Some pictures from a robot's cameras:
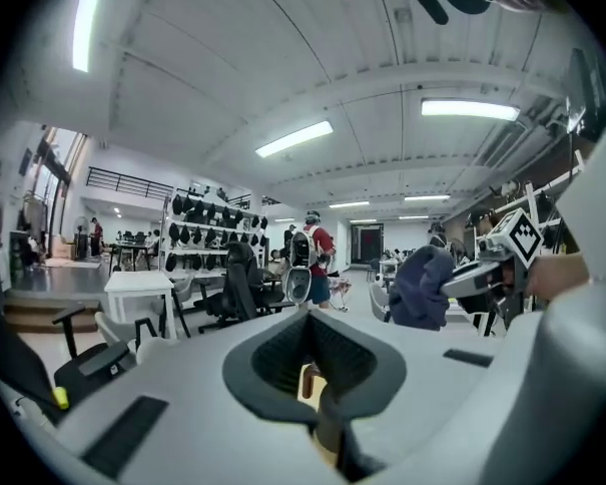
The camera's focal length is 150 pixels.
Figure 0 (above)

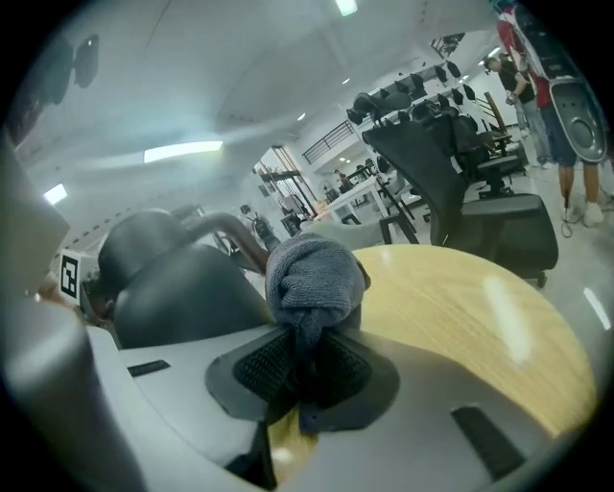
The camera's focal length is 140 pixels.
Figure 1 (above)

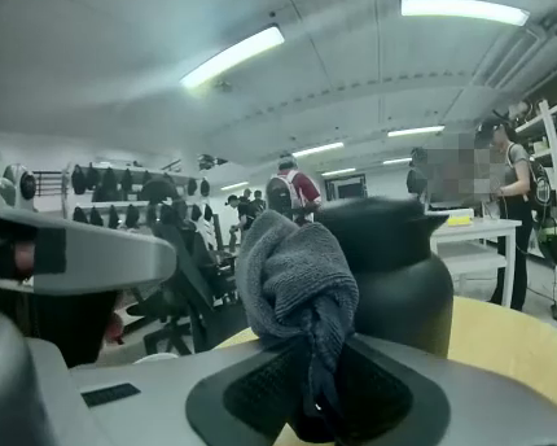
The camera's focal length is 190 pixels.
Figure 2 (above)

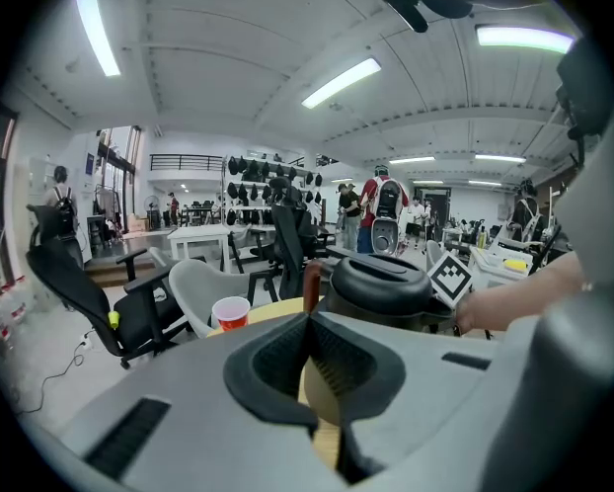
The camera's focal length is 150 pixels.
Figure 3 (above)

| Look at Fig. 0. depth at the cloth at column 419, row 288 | 0.20 metres |
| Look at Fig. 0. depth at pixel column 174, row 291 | 1.28 metres |
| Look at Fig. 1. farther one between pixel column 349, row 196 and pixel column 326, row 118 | pixel column 326, row 118 |
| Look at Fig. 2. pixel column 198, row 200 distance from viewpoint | 3.17 metres |
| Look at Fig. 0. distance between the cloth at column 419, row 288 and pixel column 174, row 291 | 1.91 metres |
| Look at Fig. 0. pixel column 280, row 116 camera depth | 1.68 metres |
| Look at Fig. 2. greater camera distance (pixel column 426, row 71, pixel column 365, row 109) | pixel column 365, row 109 |
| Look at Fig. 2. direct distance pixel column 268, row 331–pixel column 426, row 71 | 3.65 metres |
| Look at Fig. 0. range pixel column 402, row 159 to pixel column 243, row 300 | 3.43 metres |
